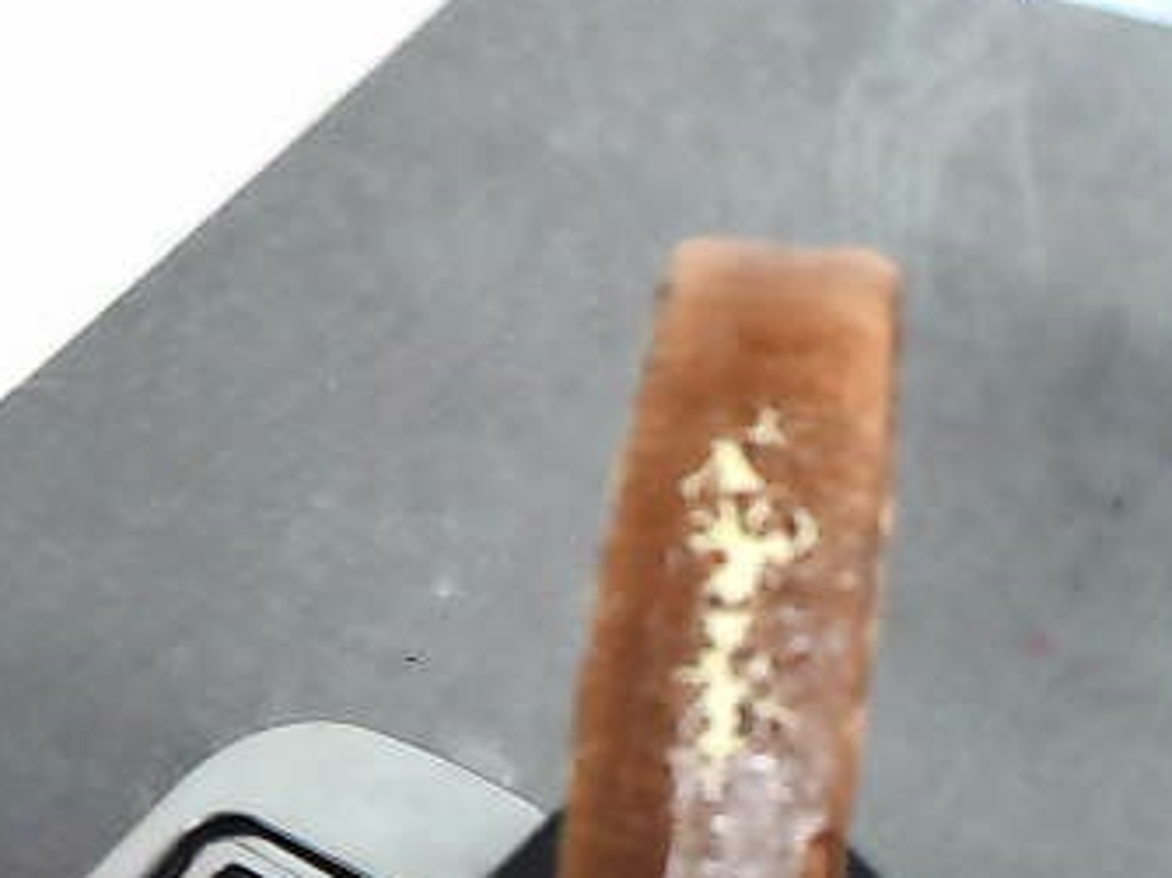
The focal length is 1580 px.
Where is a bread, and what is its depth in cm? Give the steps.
Location: (729, 666)
Opposite edges: (572, 778), (846, 810)
Size in the image = sqrt((846 - 572)^2 + (810 - 778)^2) = 276 px
Physical size: about 1.5 cm
Distance = focal length * physical size / size in the image = 1580 * 1.5 / 276 = 8.6 cm
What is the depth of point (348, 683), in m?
0.70
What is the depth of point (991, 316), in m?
0.82
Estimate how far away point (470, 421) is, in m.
0.80
